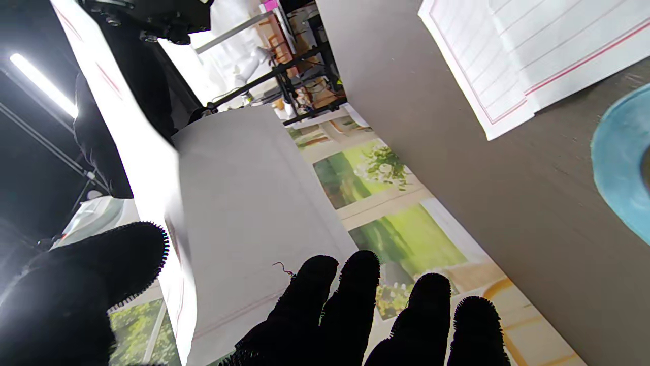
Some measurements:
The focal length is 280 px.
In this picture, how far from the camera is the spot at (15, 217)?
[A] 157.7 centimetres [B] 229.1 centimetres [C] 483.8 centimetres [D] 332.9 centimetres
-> [B]
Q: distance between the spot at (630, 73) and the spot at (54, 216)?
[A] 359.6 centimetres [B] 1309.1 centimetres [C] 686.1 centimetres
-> [A]
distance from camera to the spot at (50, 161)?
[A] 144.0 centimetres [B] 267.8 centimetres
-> [B]
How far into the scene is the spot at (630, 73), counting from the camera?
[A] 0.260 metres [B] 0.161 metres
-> [B]
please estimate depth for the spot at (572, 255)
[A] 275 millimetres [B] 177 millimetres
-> [A]
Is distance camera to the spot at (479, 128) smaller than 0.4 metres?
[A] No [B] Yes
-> [B]
